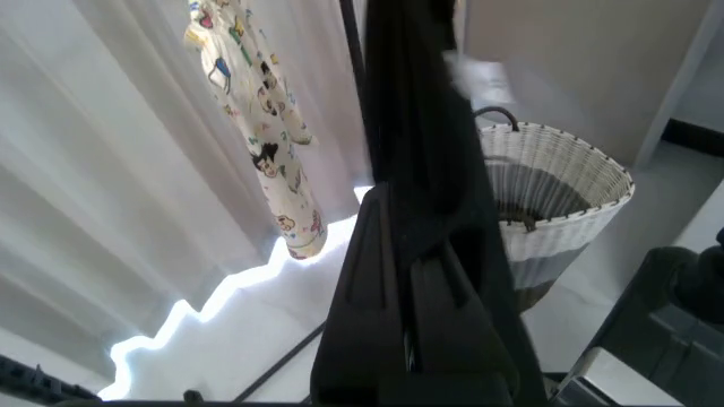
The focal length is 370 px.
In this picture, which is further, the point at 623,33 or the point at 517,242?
the point at 623,33

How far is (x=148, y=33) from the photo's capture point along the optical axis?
1000mm

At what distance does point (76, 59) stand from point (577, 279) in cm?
150.2

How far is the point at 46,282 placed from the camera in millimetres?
1098

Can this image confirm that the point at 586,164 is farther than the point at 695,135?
No

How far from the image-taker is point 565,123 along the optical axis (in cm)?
144.2

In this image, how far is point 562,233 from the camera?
0.764m

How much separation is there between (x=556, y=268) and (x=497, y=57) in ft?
3.212

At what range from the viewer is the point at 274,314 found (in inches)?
47.23

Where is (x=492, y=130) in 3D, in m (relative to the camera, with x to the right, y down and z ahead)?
(0.353, -0.197, 0.957)

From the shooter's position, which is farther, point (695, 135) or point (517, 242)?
point (695, 135)

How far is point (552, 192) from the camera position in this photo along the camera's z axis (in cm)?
101.7

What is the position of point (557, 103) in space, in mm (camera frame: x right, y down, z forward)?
(782, -403, 1426)

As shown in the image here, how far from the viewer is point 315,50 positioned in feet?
3.601

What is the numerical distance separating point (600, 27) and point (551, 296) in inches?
35.30

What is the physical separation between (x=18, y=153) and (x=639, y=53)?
180.7 cm

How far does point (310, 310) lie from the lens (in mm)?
1193

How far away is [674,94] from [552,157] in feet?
1.875

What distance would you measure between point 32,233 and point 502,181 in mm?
1347

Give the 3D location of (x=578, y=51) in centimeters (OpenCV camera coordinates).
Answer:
(77.8, -54.5, 127.6)

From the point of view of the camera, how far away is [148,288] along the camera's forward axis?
1331 mm
